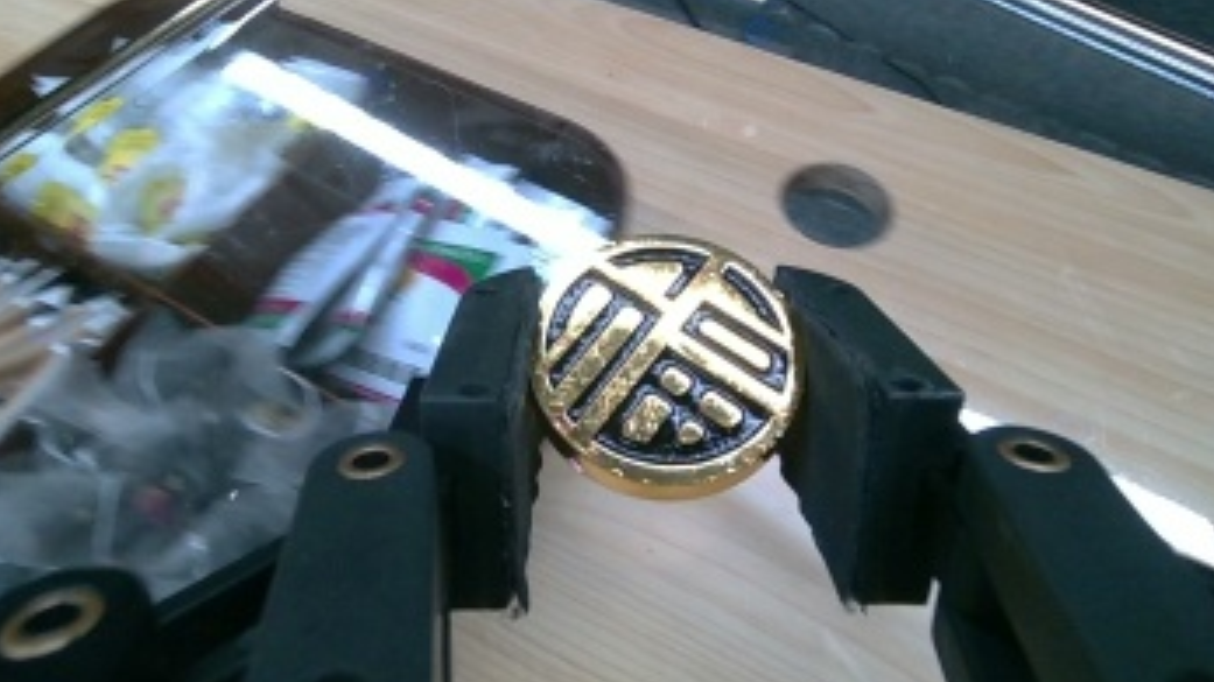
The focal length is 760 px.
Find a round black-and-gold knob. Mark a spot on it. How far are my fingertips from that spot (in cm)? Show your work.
Where the fingertips would meet: at (650, 316), depth: about 11.2 cm
Round black-and-gold knob: at (666, 347), depth: about 8.9 cm
Ahead = object depth - fingertip depth = 8.9 - 11.2 = -2.3 cm
Right of the fingertips: about 0.0 cm
Down from the fingertips: about 0.2 cm
Total distance = sqrt(ahead^2 + right^2 + down^2) = sqrt((-2.3)^2 + 0.0^2 + 0.2^2) = 2.3 cm
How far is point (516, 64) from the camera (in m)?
0.394
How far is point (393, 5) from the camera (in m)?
0.424
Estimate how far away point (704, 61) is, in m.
0.396
